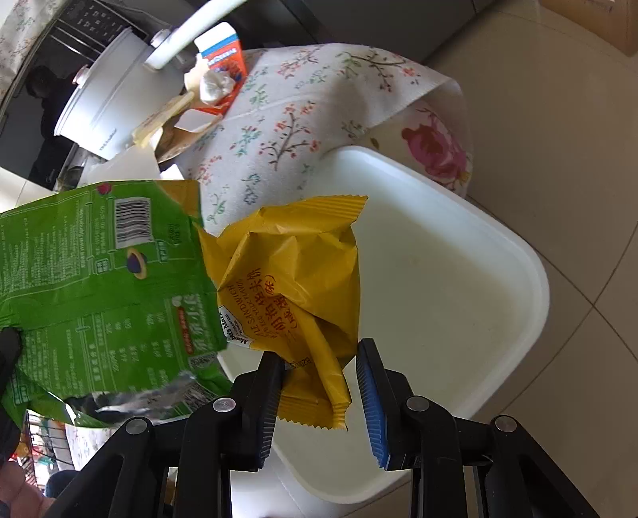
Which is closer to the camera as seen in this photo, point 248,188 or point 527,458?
point 527,458

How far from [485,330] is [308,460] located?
16.1 centimetres

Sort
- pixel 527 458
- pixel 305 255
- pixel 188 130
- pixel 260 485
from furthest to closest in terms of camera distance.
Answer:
pixel 260 485 → pixel 188 130 → pixel 305 255 → pixel 527 458

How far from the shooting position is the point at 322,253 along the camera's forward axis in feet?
0.30

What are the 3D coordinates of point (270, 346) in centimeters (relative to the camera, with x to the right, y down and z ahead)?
(-1.6, 2.6, 9.4)

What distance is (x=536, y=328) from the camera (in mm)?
134

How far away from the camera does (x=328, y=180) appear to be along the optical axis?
0.25 metres

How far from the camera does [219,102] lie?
0.983ft

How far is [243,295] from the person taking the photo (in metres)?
0.09

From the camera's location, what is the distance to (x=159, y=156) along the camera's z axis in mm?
294

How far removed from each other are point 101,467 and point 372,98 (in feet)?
0.92

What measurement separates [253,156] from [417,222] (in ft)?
0.46

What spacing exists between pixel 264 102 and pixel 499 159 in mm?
395

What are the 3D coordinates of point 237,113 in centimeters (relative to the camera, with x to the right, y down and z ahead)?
(-8.5, -16.0, 27.1)

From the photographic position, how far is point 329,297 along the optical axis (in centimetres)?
9.1

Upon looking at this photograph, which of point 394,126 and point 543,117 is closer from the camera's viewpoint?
point 394,126

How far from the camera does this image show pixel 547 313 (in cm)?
13.3

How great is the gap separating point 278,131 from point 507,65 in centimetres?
59.3

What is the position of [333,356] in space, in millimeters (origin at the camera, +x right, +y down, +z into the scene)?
(4, 27, 90)

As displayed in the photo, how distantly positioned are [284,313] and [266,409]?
0.03 m

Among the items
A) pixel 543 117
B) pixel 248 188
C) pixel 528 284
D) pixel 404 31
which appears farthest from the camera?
pixel 404 31

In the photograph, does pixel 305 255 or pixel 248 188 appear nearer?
pixel 305 255

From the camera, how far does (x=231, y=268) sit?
90mm
